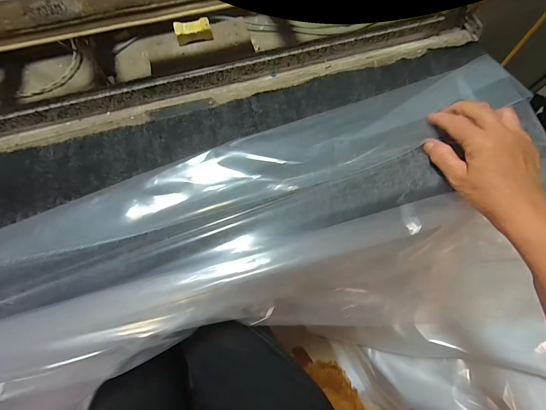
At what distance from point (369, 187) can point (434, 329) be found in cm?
52.8

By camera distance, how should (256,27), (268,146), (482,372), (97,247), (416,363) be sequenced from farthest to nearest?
1. (416,363)
2. (482,372)
3. (256,27)
4. (268,146)
5. (97,247)

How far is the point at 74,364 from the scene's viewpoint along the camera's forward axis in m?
0.30

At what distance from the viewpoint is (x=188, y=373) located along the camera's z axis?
0.37 m

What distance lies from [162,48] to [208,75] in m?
0.08

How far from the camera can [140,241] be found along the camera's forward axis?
0.27m

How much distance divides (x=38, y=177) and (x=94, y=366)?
9.59 inches

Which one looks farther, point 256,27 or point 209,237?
point 256,27

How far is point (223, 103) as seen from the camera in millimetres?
356

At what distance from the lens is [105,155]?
13.02 inches

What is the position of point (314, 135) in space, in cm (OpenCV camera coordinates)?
(5.4, -9.0, 33.6)

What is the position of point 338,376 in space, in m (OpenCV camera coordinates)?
(0.127, 0.333, 0.499)

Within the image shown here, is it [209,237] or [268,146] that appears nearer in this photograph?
[209,237]

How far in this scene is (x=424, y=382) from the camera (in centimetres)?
61.0

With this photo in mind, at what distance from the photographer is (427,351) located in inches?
24.87

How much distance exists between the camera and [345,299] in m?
0.46

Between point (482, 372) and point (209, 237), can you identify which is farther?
point (482, 372)

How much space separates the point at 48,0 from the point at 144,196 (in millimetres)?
201

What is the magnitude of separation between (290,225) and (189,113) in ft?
0.67

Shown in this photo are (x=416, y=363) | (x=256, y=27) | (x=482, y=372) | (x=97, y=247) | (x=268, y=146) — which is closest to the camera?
(x=97, y=247)

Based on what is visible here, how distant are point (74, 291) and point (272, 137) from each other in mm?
290

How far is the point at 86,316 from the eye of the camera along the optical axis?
302 mm

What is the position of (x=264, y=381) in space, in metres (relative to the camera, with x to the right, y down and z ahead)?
(-0.012, 0.272, 0.398)
